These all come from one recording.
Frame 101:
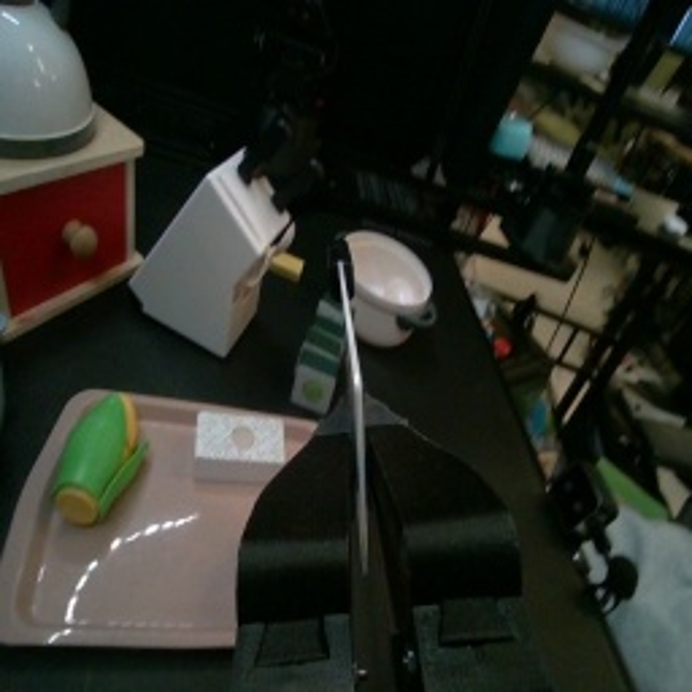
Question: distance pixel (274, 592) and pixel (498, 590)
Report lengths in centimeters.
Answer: 3.8 cm

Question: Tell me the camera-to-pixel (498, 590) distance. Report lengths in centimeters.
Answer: 7.2 cm

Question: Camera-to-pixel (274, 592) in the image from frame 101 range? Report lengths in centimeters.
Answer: 7.0 cm

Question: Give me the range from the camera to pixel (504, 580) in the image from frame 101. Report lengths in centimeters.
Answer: 7.2 cm

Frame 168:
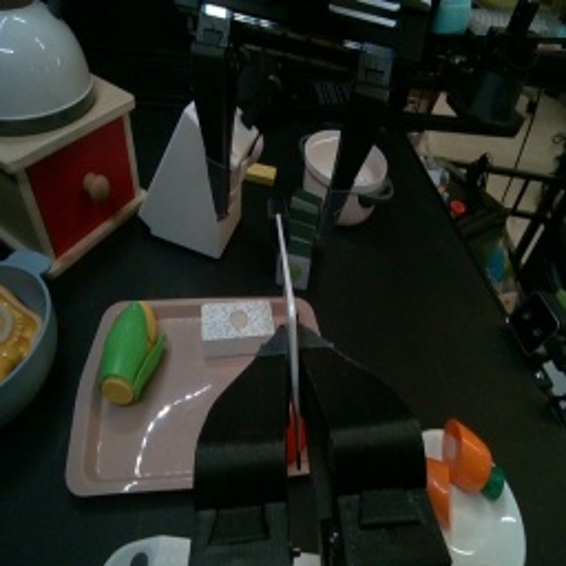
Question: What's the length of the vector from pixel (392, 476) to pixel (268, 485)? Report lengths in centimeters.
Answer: 2.6 cm

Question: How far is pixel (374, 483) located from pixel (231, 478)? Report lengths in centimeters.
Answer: 3.0 cm

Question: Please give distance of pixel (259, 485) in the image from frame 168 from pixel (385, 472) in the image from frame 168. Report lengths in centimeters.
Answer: 2.6 cm

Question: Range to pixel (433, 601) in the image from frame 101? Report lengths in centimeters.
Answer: 7.2 cm

